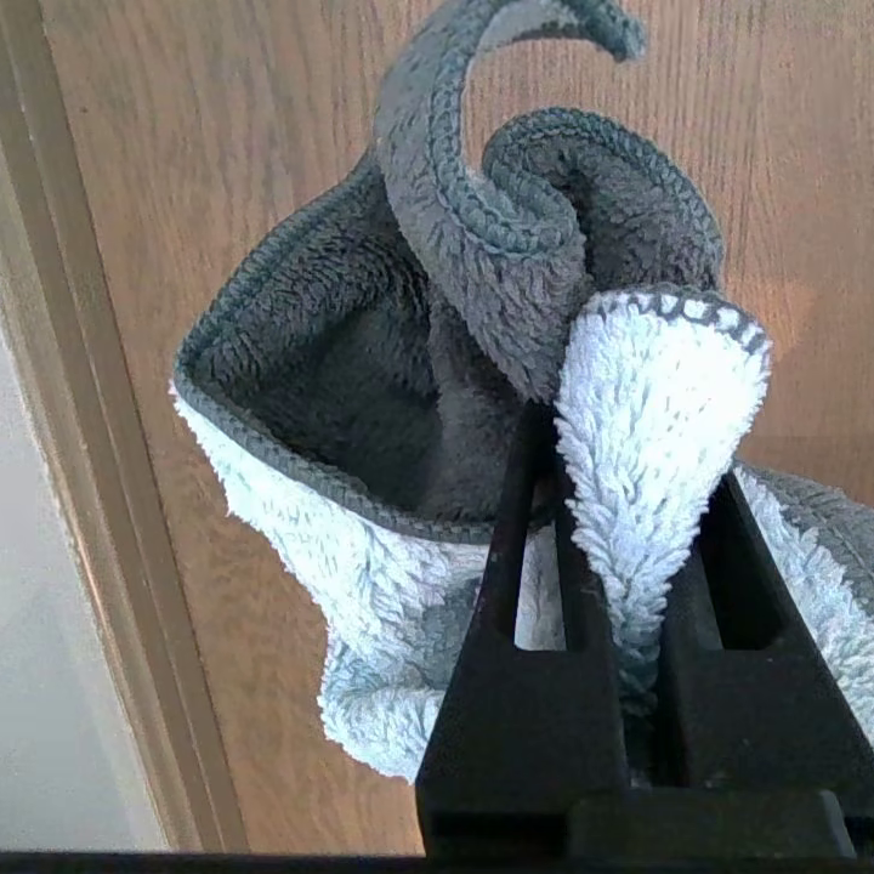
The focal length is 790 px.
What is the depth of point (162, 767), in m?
0.628
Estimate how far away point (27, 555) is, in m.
0.479
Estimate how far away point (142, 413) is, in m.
0.524
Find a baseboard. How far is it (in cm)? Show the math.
Position in the image: (57, 399)
Edge pixels: (38, 434), (137, 406)
Size in the image = sqrt((137 - 38)**2 + (434 - 406)**2) = 103 px
Physical size ~ 6.5 cm
Distance = focal length * physical size / size in the image = 790 * 6.5 / 103 = 49.9 cm
